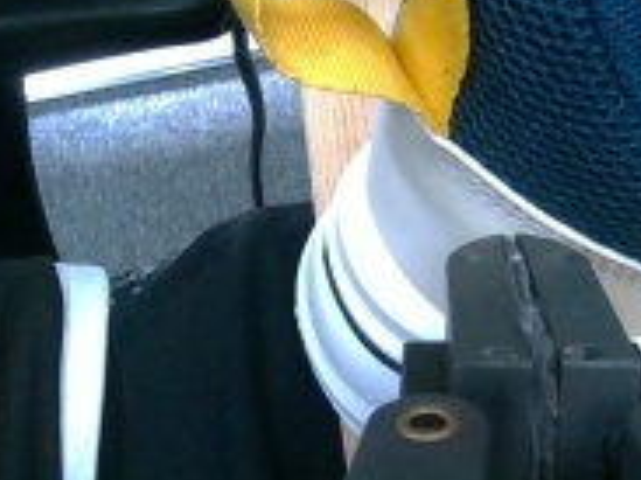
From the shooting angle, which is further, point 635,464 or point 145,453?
point 145,453

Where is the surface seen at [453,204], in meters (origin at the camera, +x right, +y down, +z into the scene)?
(0.022, -0.006, 0.122)

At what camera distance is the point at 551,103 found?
11.3 cm

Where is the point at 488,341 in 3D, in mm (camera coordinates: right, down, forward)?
(18, 11, 78)

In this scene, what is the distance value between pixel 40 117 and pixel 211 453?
0.997m

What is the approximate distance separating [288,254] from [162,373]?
6.2cm

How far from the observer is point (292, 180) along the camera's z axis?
0.944 metres

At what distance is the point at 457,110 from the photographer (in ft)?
0.405

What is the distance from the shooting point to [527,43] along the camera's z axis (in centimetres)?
11.1

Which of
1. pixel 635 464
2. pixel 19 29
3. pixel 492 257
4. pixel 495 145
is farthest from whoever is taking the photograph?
pixel 19 29

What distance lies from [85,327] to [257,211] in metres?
0.082

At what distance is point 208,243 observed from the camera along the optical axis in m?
0.302

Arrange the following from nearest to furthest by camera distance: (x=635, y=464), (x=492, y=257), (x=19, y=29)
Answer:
1. (x=635, y=464)
2. (x=492, y=257)
3. (x=19, y=29)

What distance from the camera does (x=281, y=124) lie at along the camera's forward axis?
1.000 meters

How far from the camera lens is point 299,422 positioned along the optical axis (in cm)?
23.7

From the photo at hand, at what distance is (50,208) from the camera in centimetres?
104.0

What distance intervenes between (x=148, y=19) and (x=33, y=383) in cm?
12.8

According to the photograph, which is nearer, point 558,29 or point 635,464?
point 635,464

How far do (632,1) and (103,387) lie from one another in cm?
20.7

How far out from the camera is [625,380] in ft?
0.227

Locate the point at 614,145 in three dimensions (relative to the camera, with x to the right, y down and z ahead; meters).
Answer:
(0.046, -0.015, 0.113)

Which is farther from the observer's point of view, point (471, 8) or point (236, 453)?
point (236, 453)
